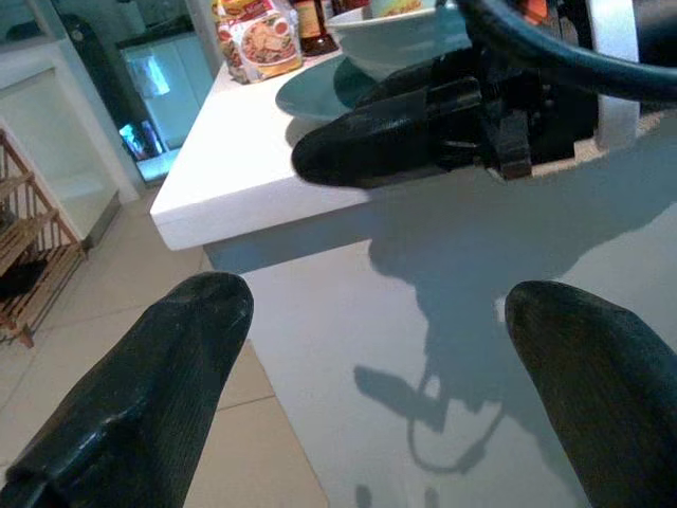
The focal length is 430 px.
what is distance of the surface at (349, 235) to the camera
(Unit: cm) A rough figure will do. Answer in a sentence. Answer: Looking through the camera, the surface at (349, 235) is about 33 centimetres away.
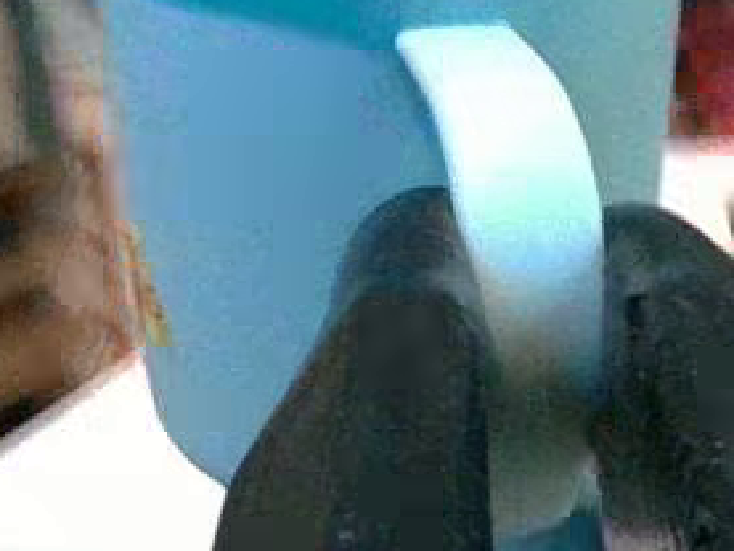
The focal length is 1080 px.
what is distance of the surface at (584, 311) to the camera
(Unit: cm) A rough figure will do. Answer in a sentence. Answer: Looking through the camera, the surface at (584, 311) is about 8 centimetres away.
